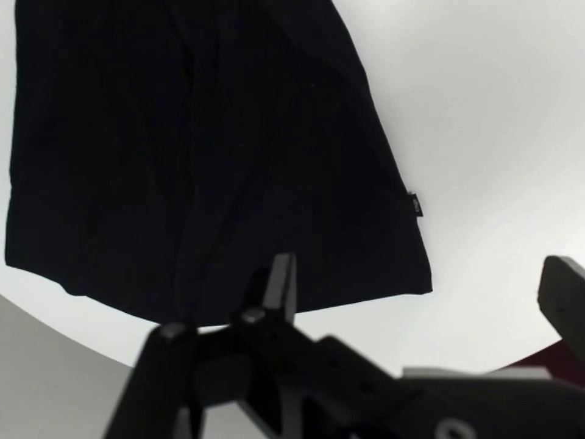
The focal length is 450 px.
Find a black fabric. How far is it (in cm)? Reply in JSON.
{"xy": [202, 159], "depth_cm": 41.5}
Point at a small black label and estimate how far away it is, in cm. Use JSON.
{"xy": [414, 197], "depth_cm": 42.0}
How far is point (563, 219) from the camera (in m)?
0.417
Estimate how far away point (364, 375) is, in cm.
8.9
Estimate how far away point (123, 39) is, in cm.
38.0
